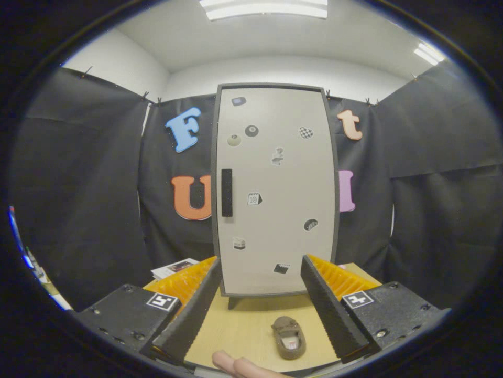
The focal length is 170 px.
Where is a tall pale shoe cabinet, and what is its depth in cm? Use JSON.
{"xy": [276, 189], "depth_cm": 46.8}
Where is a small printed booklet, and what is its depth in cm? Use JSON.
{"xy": [173, 268], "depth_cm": 65.0}
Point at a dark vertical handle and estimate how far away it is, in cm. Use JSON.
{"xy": [226, 192], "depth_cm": 45.2}
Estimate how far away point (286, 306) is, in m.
0.498
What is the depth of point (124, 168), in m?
0.878
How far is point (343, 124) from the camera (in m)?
1.015
